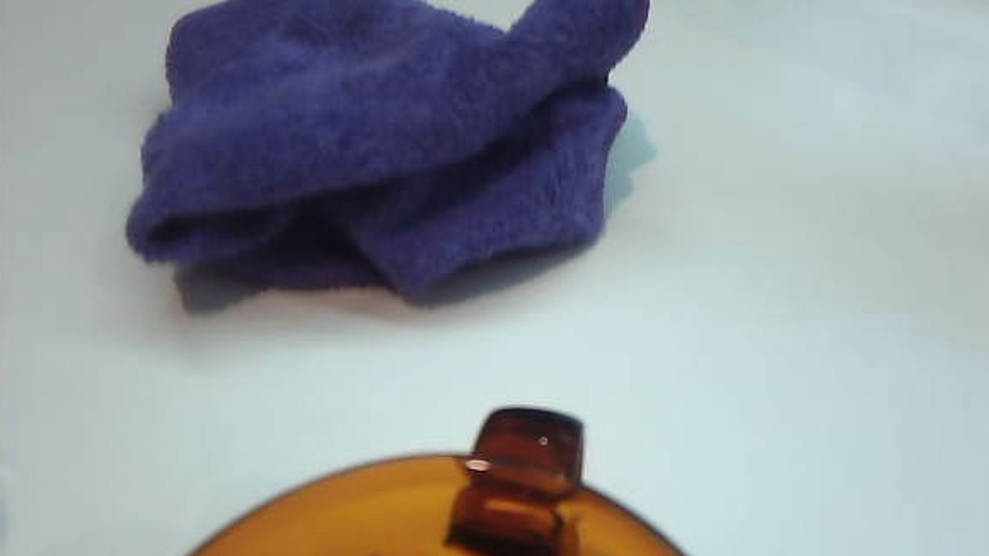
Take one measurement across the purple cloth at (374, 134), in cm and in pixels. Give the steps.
Physical size ~ 12.3 cm
Opposite edges: (149, 134), (616, 134)
Size in the image = 616 - 149 = 467 px
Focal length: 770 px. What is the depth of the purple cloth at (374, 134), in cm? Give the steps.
Depth = focal length * physical size / size in the image = 770 * 12.3 / 467 = 20.3 cm
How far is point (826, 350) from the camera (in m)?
0.21
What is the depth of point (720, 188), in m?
0.25
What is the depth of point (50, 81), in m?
0.27
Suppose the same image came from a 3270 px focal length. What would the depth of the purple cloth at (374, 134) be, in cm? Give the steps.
Depth = focal length * physical size / size in the image = 3270 * 12.3 / 467 = 86.1 cm
